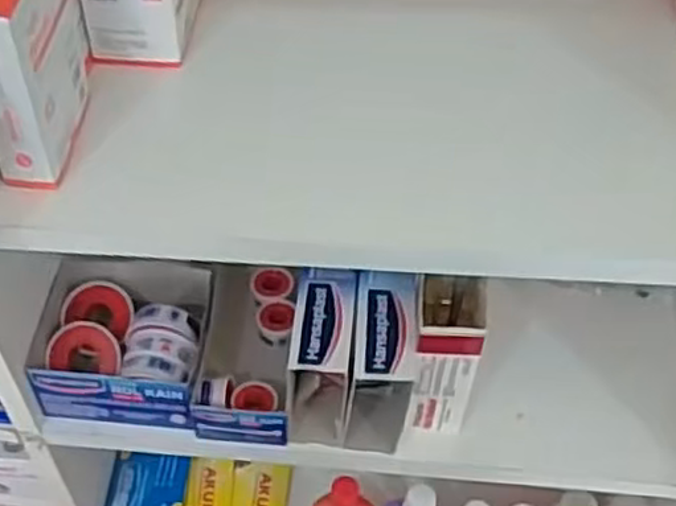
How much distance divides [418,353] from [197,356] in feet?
0.51

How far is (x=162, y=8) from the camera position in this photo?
1.758 ft

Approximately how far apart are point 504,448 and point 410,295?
0.453ft

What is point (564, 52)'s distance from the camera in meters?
0.62

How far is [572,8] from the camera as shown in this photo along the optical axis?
2.027 feet

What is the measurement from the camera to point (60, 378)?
60.3cm

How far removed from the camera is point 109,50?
1.814 feet

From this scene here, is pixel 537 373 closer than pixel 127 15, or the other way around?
pixel 127 15

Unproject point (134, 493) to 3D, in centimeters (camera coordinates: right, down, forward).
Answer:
(-19.5, 23.0, 80.6)

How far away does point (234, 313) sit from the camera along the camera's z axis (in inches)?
28.09

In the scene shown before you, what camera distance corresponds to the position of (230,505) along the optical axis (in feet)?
2.65

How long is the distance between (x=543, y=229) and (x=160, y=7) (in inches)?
11.11

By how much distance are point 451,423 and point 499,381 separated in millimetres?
62

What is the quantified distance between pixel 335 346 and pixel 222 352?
0.15 m

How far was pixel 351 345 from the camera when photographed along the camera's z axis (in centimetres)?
57.5

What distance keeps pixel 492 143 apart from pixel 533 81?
0.05 m

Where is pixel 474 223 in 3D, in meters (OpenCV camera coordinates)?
(0.089, -0.017, 0.618)

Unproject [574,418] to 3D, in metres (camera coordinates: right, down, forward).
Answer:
(0.171, 0.123, 0.656)

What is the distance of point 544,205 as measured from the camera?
61.2cm
